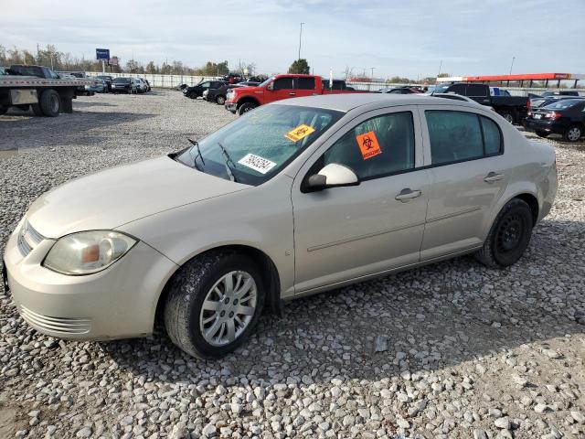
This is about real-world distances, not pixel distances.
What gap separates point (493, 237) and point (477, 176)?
74cm

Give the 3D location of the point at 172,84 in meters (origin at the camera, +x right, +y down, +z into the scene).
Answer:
(-17.28, -19.39, 65.94)

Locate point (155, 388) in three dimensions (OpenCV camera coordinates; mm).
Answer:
(-797, 983, 2674)

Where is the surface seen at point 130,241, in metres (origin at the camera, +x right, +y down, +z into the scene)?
(-0.89, 0.12, 2.52)

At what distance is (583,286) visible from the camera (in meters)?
4.18

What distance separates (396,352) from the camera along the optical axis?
3.10 metres

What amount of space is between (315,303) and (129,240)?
1696 mm

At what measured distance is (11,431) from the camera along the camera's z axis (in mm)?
2318

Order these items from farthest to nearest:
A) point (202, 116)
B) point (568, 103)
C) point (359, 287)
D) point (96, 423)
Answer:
point (202, 116)
point (568, 103)
point (359, 287)
point (96, 423)

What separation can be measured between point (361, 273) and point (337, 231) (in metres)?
0.46

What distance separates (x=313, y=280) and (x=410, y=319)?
89 cm

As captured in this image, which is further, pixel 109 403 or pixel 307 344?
pixel 307 344

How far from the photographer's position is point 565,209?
6.69 meters

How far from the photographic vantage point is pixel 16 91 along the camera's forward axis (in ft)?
51.3

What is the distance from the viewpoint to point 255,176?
3.05m

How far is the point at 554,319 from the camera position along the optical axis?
143 inches

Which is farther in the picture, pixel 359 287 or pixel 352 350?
pixel 359 287

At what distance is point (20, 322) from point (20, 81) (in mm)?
15421

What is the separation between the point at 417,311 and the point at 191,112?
2165 centimetres

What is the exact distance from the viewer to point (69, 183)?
344 centimetres

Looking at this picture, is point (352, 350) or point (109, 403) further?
point (352, 350)

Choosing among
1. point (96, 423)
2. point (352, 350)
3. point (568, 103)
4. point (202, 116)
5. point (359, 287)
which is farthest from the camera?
point (202, 116)

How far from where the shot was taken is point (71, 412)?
8.06 feet
